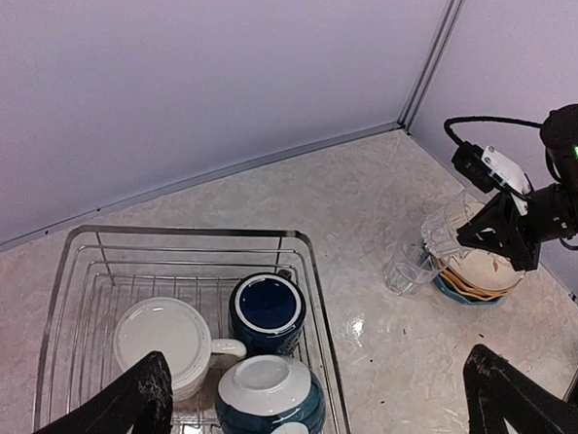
Query: From the camera's view, if the gripper moved a little leftward, would the space between it and the navy mug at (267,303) get smaller or larger?
Result: smaller
Query: In the camera's view, which way, left or right, should the navy mug be pushed to move it toward the gripper?
Result: right
